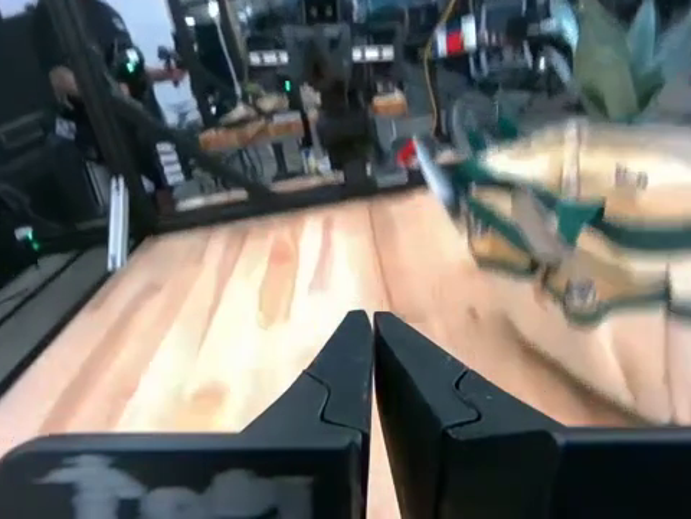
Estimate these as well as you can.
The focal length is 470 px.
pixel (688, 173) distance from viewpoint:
29.6 centimetres
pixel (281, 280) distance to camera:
54.5 centimetres
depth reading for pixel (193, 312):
51.4 centimetres
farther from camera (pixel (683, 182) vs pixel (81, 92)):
pixel (81, 92)
